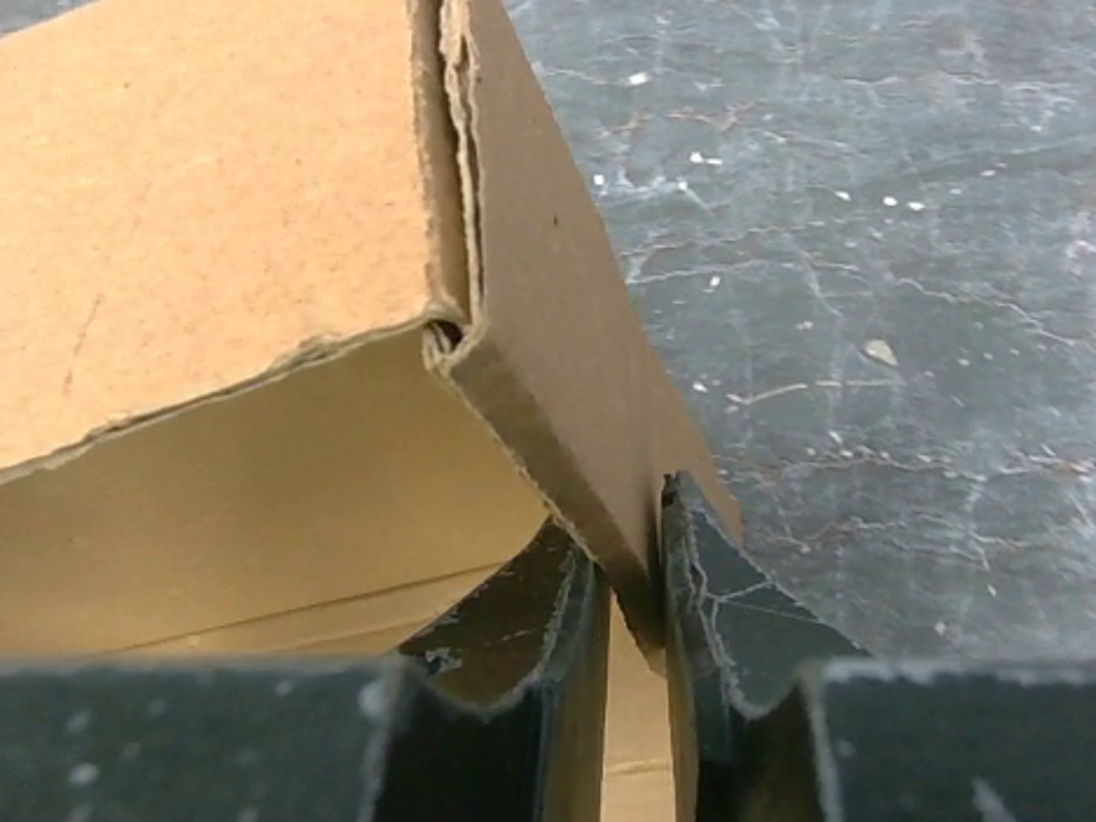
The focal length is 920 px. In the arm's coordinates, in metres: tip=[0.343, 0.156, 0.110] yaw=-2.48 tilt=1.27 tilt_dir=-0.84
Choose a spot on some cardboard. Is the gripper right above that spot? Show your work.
Cardboard: pixel (276, 339)
Spot straight below the gripper: (635, 493)
Gap right in the image ≈ -0.011 m
Gap up in the image ≈ -0.006 m, ignoring height (the point only appears above the landing spot because of the viewpoint)
Image right, in the arm's axes = (cos(yaw), sin(yaw)) = (cos(-2.48), sin(-2.48)) = (-0.789, -0.614)
Image up, in the arm's axes = (-sin(yaw), cos(yaw)) = (0.614, -0.789)
Move = gap right × image right + gap up × image up = -0.011 × (-0.789, -0.614) + (-0.006) × (0.614, -0.789) = (0.005, 0.011) m
Target = tip + move = (0.343, 0.156) + (0.005, 0.011) = (0.348, 0.167) m
Distance to move = √(0.005² + 0.011²) = 0.012 m
Lined up (within 0.02 m)? 0.012 < 0.02, so yes
